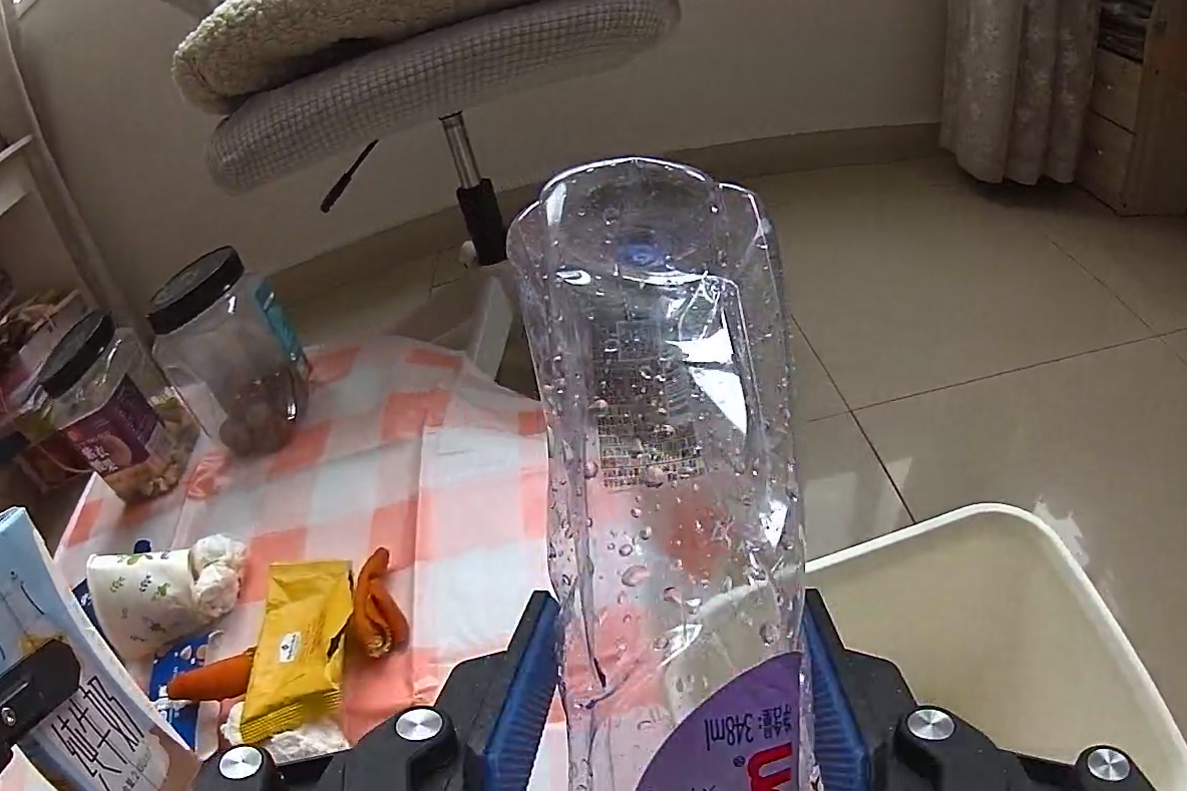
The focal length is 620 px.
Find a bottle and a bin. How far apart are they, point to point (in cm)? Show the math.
Bottle: at (679, 561), depth ≈ 11.2 cm
Bin: at (1061, 662), depth ≈ 29.3 cm
Gap across the image ≈ 24.2 cm
Depth gap = 29.3 − 11.2 = 18.1 cm
Total distance = √(gap across the image² + depth gap²) = √(24.2² + 18.1²) = 30.2 cm
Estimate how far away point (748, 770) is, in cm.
9.4
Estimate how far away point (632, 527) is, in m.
0.11
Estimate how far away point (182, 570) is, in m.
0.30
